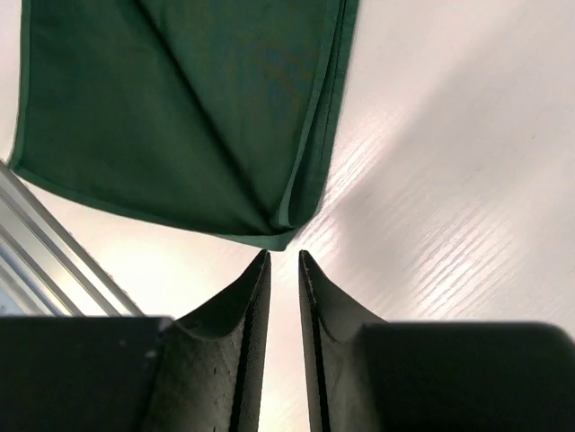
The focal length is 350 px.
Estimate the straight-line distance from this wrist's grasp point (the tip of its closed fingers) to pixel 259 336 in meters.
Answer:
0.06

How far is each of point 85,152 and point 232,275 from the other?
14.5 centimetres

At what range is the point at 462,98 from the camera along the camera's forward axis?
19.3 cm

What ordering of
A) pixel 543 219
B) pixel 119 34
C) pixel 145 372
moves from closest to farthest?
pixel 145 372 → pixel 543 219 → pixel 119 34

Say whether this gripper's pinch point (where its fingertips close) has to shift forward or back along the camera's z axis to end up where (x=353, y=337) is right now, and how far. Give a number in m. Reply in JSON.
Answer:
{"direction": "back", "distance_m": 0.109}

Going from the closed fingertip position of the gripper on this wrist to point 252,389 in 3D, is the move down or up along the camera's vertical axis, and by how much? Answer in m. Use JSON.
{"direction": "down", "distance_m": 0.020}

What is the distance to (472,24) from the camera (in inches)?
7.34

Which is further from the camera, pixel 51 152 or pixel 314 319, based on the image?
pixel 51 152

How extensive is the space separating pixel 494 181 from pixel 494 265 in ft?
0.16

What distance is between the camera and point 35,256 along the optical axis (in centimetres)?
30.8

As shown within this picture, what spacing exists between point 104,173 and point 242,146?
112 mm

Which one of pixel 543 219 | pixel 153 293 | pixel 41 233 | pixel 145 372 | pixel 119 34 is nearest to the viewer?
pixel 145 372

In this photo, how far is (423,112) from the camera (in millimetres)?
200

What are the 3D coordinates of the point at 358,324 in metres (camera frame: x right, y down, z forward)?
(0.015, 0.023, 0.074)

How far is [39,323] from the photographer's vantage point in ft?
0.11

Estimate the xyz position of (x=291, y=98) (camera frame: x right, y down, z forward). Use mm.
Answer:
(2, -73, 218)

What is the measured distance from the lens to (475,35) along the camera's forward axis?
187 mm

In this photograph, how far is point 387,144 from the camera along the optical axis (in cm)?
20.8

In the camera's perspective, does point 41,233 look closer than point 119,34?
No

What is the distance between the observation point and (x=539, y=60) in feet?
0.59

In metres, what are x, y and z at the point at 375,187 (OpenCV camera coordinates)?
(0.052, -0.017, 0.214)

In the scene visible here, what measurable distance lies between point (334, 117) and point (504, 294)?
0.14 m

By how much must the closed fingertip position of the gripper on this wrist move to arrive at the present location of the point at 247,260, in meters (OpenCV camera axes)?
(-0.026, 0.013, 0.097)

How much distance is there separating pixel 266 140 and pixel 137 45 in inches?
4.55

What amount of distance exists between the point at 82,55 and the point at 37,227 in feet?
0.50

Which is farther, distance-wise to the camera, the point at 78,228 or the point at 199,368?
the point at 78,228

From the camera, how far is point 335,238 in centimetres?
22.5
